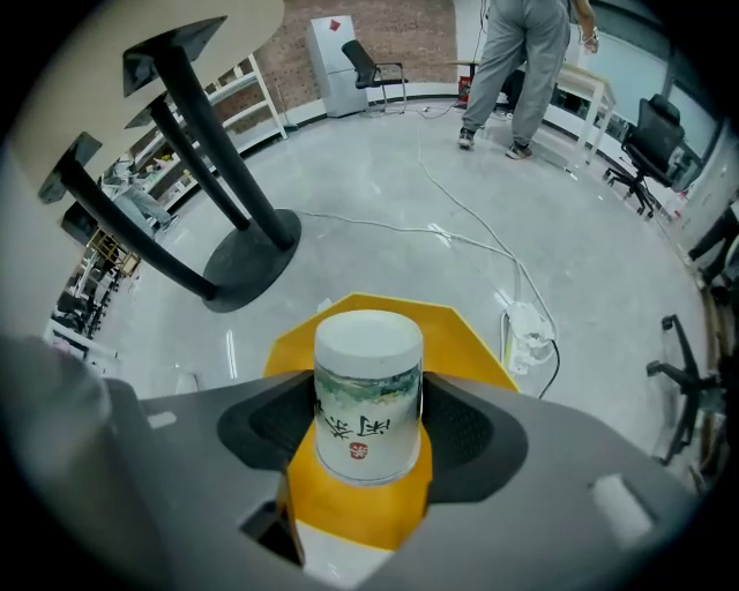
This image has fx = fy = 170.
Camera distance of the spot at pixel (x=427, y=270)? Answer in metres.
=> 0.496
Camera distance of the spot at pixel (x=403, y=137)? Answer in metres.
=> 1.083
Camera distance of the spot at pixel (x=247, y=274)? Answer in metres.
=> 0.607
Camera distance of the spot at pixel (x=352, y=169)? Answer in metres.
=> 0.894
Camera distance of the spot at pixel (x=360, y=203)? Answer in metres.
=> 0.704
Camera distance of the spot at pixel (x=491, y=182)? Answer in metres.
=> 0.674
